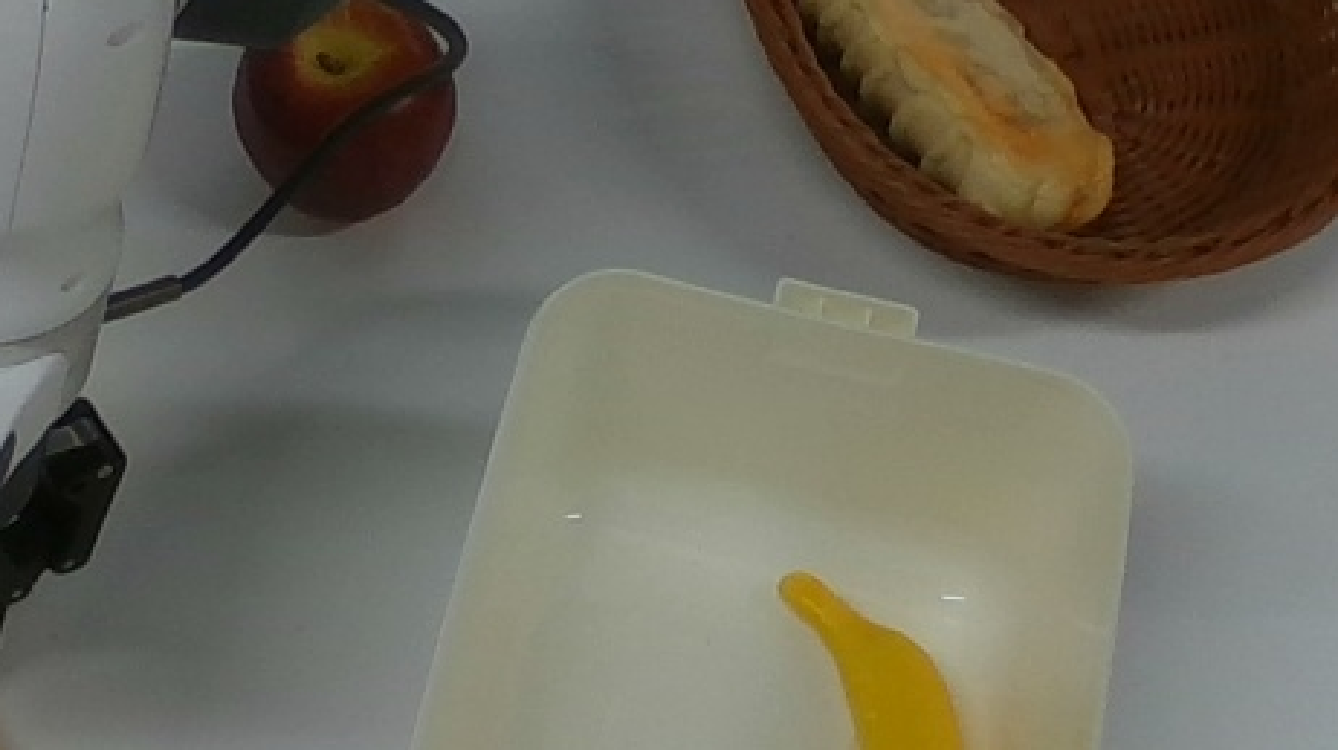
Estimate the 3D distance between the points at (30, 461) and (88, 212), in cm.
12.0
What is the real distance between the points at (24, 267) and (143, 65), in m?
0.067
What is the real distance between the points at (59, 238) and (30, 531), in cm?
21.7
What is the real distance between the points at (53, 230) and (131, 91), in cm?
4.4
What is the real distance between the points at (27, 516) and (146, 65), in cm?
26.5
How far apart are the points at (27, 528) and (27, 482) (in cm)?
9.8
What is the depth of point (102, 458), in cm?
79.8
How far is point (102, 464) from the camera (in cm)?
79.9
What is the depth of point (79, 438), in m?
0.801
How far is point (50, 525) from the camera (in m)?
0.837
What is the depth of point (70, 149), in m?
0.609
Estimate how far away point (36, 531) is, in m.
0.836
